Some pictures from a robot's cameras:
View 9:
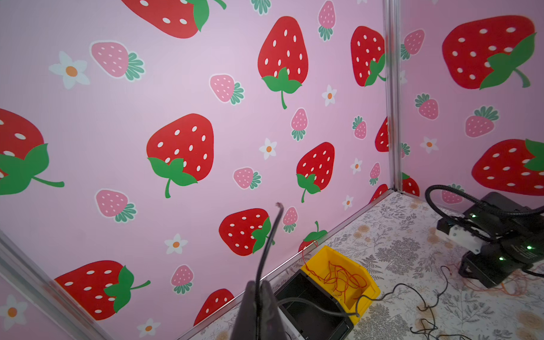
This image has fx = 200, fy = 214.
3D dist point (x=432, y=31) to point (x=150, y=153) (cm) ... 88.3
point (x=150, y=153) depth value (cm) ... 48.8
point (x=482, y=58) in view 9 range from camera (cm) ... 59.0
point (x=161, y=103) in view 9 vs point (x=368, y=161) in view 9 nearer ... point (x=161, y=103) in view 9
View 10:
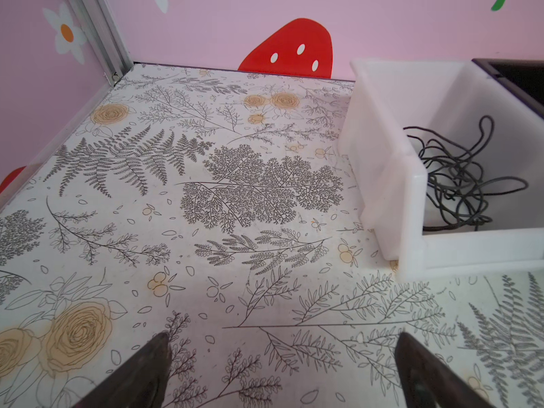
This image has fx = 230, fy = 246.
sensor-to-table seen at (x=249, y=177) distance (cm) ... 23.2
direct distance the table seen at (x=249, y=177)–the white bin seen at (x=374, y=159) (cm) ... 11.7
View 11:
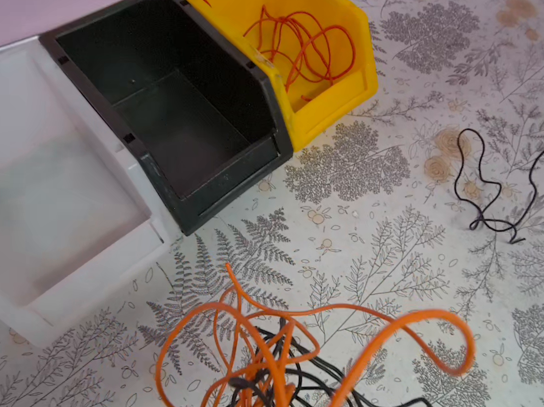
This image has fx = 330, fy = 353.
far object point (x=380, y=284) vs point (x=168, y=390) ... point (x=380, y=284)
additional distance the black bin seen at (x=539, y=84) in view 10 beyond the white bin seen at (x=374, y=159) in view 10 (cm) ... 5.4
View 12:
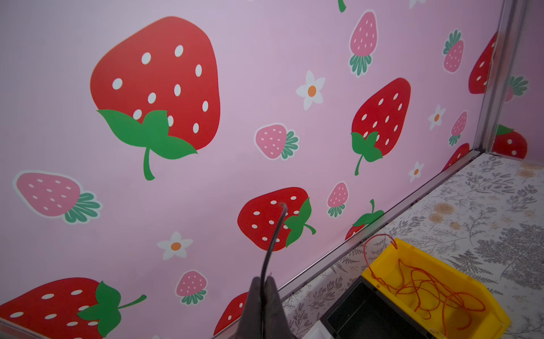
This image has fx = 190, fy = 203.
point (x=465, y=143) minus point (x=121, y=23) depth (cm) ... 37.8
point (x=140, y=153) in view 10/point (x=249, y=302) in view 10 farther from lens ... point (x=140, y=153) in view 10
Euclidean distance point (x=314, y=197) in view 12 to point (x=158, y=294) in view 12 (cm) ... 40.0
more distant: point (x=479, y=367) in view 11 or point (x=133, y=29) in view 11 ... point (x=133, y=29) in view 11
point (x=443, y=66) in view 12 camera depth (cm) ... 46.3
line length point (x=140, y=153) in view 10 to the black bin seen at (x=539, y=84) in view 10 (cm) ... 42.3
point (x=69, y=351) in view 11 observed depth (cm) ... 24.3
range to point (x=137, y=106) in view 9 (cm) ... 45.5
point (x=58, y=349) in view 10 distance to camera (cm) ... 14.6
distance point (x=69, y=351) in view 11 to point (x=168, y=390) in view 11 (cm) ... 8.1
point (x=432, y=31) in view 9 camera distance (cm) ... 65.4
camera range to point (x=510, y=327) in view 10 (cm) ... 14.9
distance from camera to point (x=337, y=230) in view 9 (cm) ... 83.4
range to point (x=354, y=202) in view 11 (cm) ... 32.1
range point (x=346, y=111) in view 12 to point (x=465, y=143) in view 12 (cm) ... 51.7
